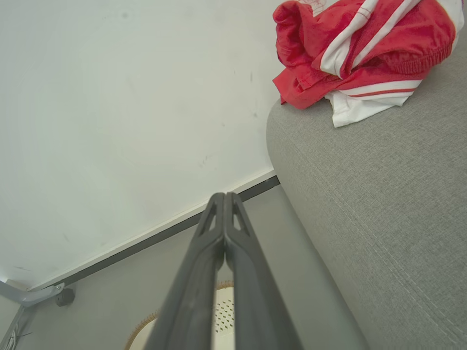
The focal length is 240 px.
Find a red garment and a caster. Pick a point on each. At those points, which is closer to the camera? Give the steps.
Red garment: pixel (362, 50), depth ~ 25.9 cm
Caster: pixel (64, 300), depth ~ 82.2 cm
Depths: 25.9 < 82.2
Closer to the camera: red garment
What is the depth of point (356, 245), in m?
0.233
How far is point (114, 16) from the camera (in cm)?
46.2
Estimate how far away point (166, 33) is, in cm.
49.0
